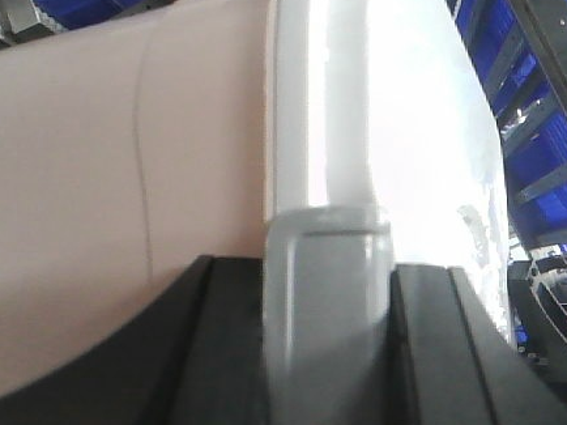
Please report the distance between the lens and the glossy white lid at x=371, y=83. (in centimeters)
~11.1 cm
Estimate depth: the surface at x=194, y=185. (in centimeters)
~12.1 cm
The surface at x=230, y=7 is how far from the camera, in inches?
~5.8 in
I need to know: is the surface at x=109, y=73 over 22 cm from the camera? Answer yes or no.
no
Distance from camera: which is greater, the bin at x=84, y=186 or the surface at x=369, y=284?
the bin at x=84, y=186
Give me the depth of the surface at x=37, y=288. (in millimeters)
~141 mm
